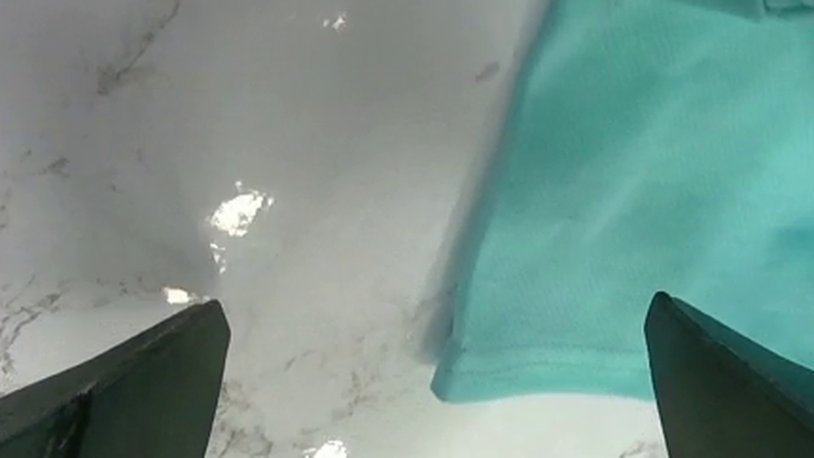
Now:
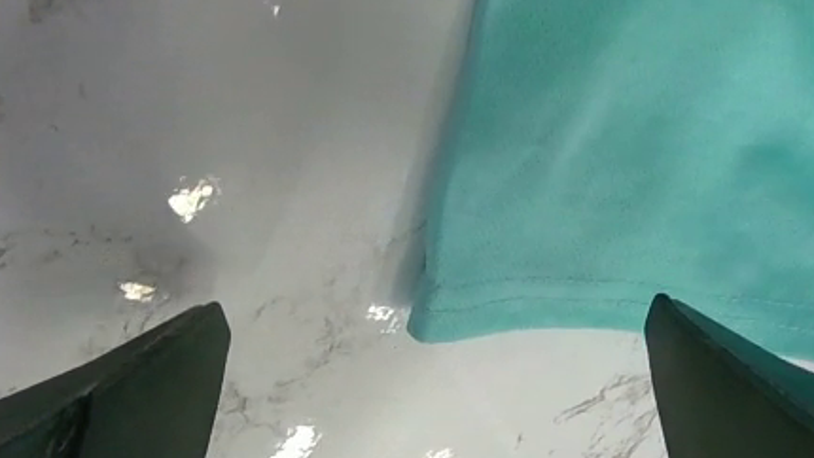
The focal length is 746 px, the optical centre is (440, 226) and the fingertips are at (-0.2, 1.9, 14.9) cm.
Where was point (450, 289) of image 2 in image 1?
[474, 352]
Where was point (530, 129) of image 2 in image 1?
[564, 203]
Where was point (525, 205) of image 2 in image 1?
[554, 275]
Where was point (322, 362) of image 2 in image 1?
[347, 413]
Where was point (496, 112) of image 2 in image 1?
[531, 186]
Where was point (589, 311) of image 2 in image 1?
[613, 379]
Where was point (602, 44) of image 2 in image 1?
[639, 127]
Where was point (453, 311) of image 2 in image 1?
[476, 373]
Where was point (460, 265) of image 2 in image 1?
[486, 330]
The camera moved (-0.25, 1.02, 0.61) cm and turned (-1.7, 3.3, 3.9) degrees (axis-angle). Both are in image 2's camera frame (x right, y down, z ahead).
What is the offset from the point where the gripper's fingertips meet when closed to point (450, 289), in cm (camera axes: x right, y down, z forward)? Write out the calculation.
Match in image 1: (474, 352)
Lens distortion: small
With the camera's turn undone = (474, 352) rotated by (1.7, -3.3, -3.9) degrees = (439, 328)
Disparity in y = 328 − 289 = 39 px
Pixels from centre = 328 − 226 = 102 px
Depth = (focal length × move down − pixels from centre × move ahead) / disparity = (746 × 1.02 − 102 × 0.61) / 39 = (760.92 − 62.22) / 39 = 698.7 / 39 = 17.9 cm
Right of the camera = (x − centre x) × depth / focal length = (450 − 440) × 17.9 / 746 = 0.2 cm
Down from the camera = (y − centre y) × depth / focal length = (289 − 226) × 17.9 / 746 = 1.5 cm
Offset = (right, down, depth) − fingertips = (0.2, 1.5, 17.9) − (-0.2, 1.9, 14.9) = (0.4, -0.4, 3.0) cm
Between the fingers? no
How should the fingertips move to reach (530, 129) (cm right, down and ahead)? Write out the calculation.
Match in image 1: (564, 203)
Lens distortion: small
With the camera's turn undone = (564, 203) rotated by (1.7, -3.3, -3.9) degrees = (518, 174)
Disparity in y = 174 − 129 = 45 px
Pixels from centre = 174 − 226 = -52 px
Depth = (focal length × move down − pixels from centre × move ahead) / disparity = (746 × 1.02 − (-52) × 0.61) / 45 = (760.92 − (-31.72)) / 45 = 792.64 / 45 = 17.6 cm
Right of the camera = (x − centre x) × depth / focal length = (530 − 440) × 17.6 / 746 = 2.1 cm
Down from the camera = (y − centre y) × depth / focal length = (129 − 226) × 17.6 / 746 = -2.3 cm
Offset = (right, down, depth) − fingertips = (2.1, -2.3, 17.6) − (-0.2, 1.9, 14.9) = (2.3, -4.2, 2.7) cm
Between the fingers? no
